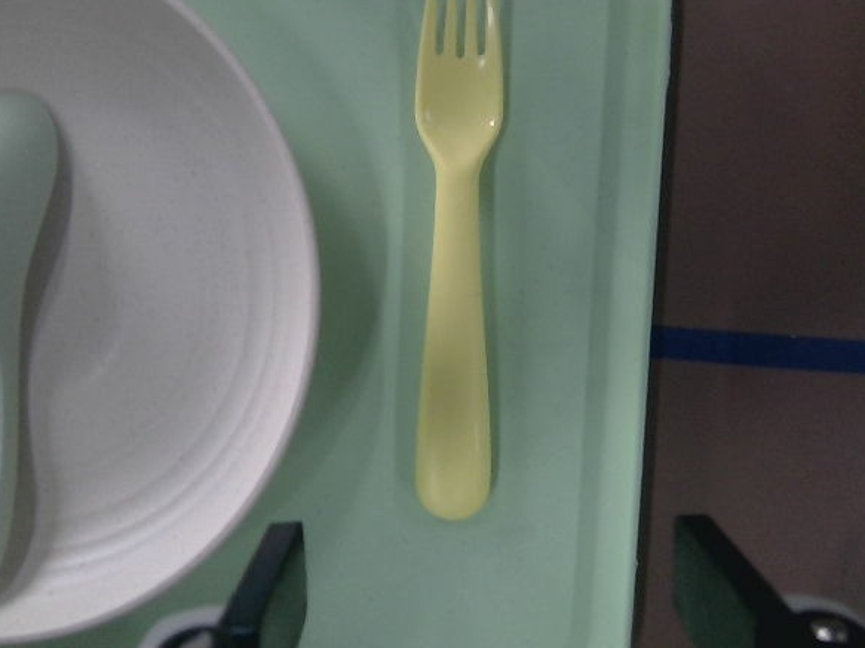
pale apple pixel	Not in view.
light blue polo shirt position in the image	Light blue polo shirt not found.
fork in frame	Yes.
